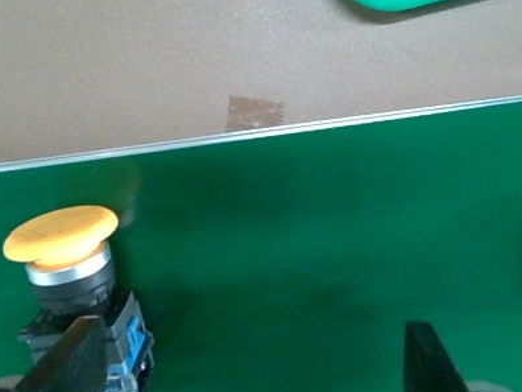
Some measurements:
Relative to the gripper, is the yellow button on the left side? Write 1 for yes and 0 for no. 1
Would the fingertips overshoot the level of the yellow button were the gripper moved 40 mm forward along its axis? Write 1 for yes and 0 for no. 1
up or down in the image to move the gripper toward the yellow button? up
